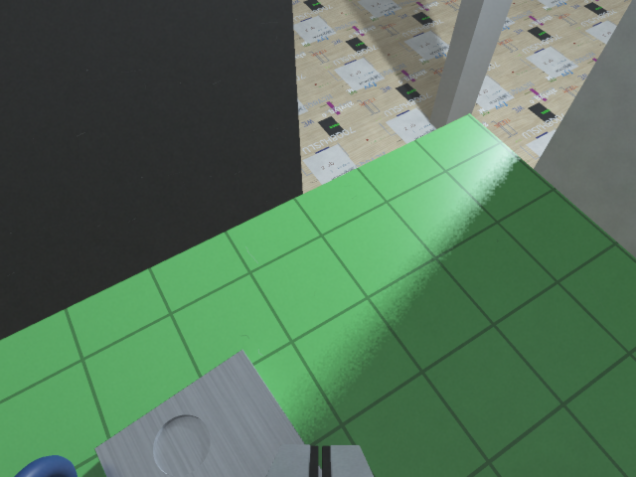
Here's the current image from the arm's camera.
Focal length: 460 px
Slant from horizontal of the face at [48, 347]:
0°
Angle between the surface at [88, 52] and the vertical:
0°
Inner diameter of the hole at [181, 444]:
3 cm
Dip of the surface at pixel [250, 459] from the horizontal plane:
0°
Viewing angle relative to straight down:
33°
